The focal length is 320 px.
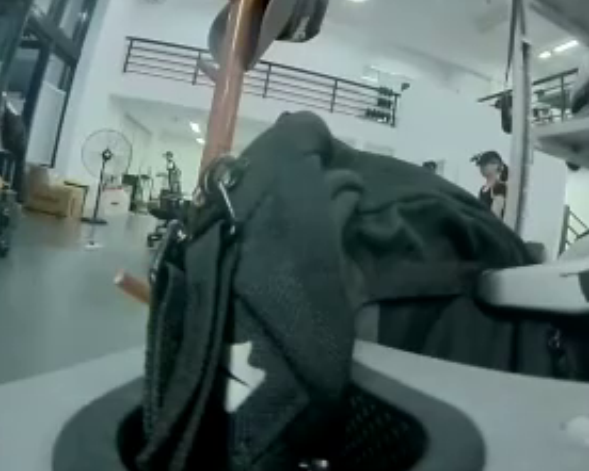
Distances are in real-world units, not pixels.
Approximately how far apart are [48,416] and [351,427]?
7.5cm

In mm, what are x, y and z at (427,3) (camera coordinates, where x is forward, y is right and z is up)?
(4699, 2518, 4042)

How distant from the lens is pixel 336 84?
602.1 cm

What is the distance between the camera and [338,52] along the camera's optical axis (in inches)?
231.16

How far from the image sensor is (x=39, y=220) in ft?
11.165

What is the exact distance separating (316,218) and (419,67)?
7496mm

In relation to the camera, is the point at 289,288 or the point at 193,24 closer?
the point at 289,288

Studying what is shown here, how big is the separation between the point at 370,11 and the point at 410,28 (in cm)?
94.0

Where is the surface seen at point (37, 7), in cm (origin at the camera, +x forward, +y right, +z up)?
(261.9, -317.7, 273.6)

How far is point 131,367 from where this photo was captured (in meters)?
0.086

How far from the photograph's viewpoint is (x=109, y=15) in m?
4.163

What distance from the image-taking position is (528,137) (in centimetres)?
67.8

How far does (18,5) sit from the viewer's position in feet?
6.377

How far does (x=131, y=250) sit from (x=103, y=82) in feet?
11.695

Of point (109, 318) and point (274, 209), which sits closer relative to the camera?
point (274, 209)

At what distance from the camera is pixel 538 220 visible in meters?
3.640

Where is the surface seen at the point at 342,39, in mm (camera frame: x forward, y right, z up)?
(5836, 1068, 3972)

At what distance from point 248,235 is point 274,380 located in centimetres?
3.9

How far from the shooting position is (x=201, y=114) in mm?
5803

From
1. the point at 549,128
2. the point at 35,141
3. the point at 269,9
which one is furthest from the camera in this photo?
the point at 35,141

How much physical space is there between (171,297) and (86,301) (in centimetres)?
228.9

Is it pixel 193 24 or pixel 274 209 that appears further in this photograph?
pixel 193 24

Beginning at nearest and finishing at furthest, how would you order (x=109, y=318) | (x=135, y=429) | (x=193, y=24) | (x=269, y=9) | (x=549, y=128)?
1. (x=135, y=429)
2. (x=269, y=9)
3. (x=549, y=128)
4. (x=109, y=318)
5. (x=193, y=24)
